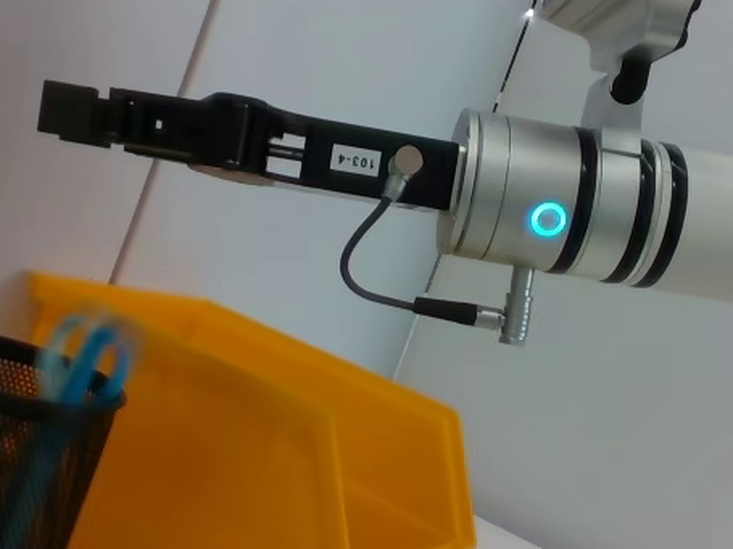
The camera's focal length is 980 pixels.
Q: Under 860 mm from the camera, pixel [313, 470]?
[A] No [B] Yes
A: [B] Yes
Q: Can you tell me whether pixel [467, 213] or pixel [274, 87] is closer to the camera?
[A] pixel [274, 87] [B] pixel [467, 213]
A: [B] pixel [467, 213]
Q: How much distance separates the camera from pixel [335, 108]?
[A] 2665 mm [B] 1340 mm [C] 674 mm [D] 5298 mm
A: [C] 674 mm
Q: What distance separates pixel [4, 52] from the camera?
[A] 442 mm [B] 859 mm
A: [A] 442 mm
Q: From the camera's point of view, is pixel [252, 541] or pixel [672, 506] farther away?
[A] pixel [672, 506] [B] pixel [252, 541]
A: [A] pixel [672, 506]
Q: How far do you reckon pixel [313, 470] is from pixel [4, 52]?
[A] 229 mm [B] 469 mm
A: [A] 229 mm
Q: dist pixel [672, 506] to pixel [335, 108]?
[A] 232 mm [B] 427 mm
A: [B] 427 mm
